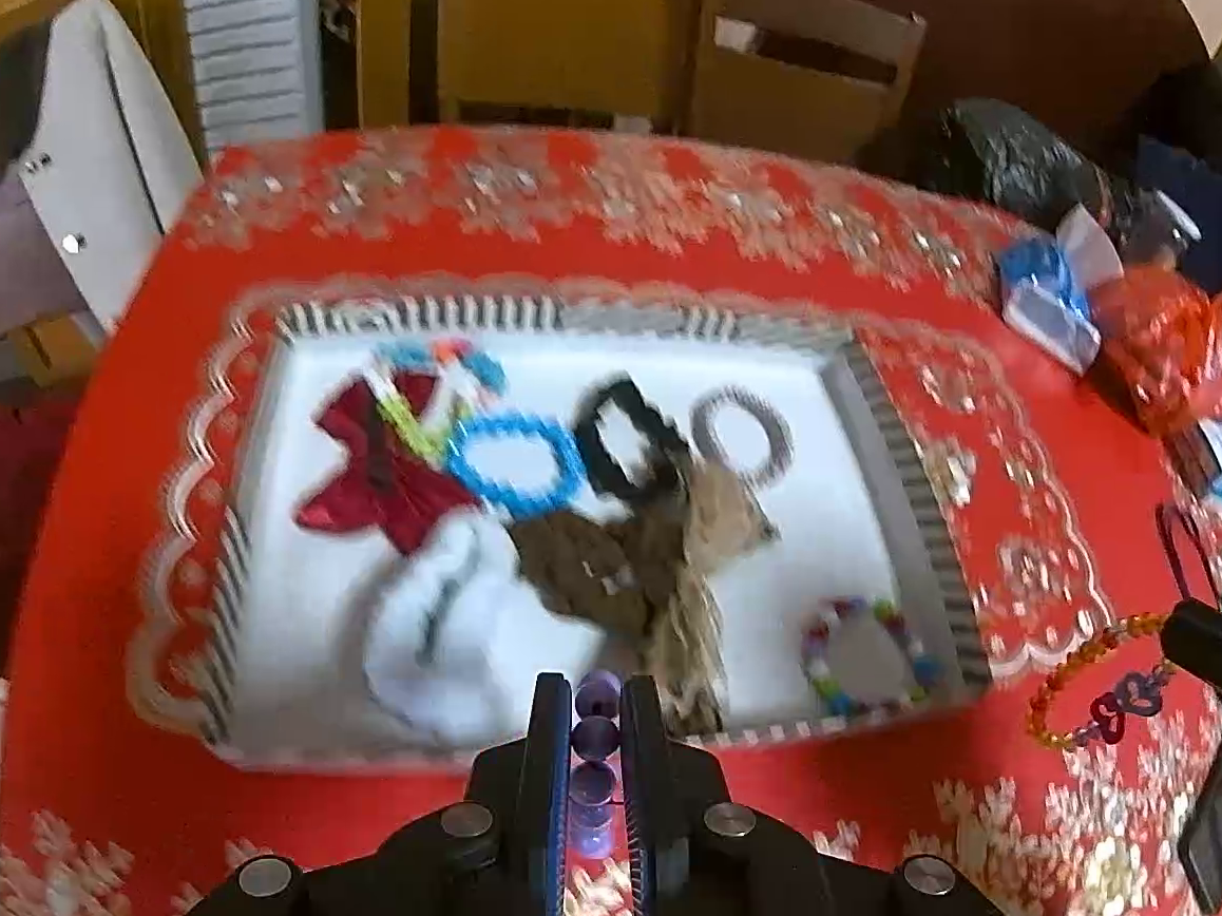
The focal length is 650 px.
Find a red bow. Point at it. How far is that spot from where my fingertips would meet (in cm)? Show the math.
Where the fingertips would meet: pixel (589, 712), depth ≈ 13.1 cm
Red bow: pixel (384, 488), depth ≈ 27.5 cm
Forward = object depth − fingertip depth = 27.5 − 13.1 = 14.4 cm
Right of the fingertips ≈ -9.0 cm
Down from the fingertips ≈ -5.9 cm
Straight-line distance = √(forward² + right² + down²) = √(14.4² + (-9.0)² + (-5.9)²) = 18.0 cm
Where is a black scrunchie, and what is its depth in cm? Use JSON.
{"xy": [665, 444], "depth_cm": 32.3}
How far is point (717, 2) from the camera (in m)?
0.637
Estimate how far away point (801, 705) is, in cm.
27.0
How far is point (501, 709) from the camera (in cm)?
24.8
